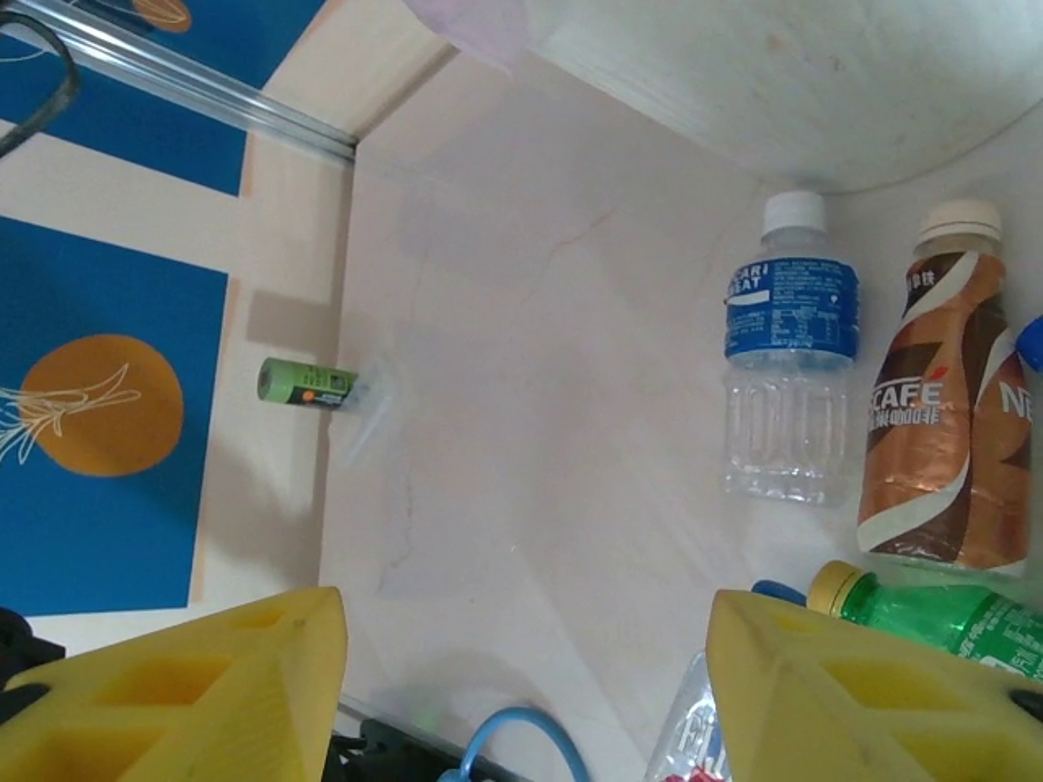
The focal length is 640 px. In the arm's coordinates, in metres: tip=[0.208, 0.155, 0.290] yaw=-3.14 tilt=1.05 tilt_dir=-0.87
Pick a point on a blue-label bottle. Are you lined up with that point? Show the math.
Blue-label bottle: at (789, 375)
Where the gripper would land if it went straight down: (992, 587)
Gap right in the image ~ -0.063 m
Gap up in the image ~ 0.096 m
Image right, in the arm's axes = (cos(yaw), sin(yaw)) = (cos(-3.14), sin(-3.14)) = (-1.000, -0.002)
Image up, in the arm's axes = (-sin(yaw), cos(yaw)) = (0.002, -1.000)
Move = gap right * image right + gap up * image up = -0.063 * (-1.000, -0.002) + 0.096 * (0.002, -1.000) = (0.063, -0.096) m
Goal = tip + move = (0.208, 0.155) + (0.063, -0.096) = (0.271, 0.059) m
Distance to move = sqrt(0.063**2 + (-0.096)**2) = 0.115 m
Lined up (within 0.02 m)? 0.115 >= 0.02, so no
